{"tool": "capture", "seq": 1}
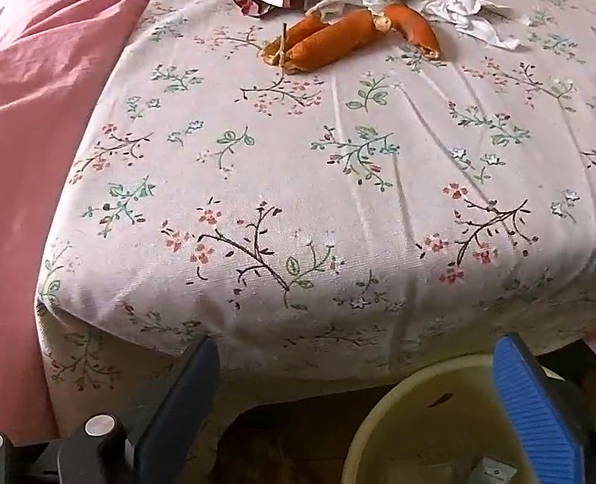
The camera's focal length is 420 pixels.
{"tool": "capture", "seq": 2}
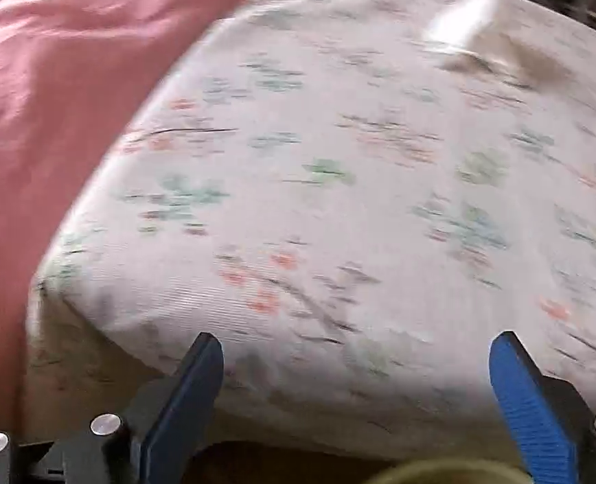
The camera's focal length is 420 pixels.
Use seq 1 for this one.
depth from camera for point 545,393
7.8 centimeters
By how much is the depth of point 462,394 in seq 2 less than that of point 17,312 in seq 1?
6.1 centimeters
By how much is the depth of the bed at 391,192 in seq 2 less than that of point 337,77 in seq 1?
6.9 centimeters
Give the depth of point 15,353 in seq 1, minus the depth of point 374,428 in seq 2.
2.9 centimeters
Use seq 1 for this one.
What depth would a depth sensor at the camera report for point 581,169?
19.1 centimeters
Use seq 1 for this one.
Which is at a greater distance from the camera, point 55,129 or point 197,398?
point 55,129
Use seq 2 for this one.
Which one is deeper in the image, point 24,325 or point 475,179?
point 475,179
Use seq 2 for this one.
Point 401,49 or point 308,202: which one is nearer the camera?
point 308,202
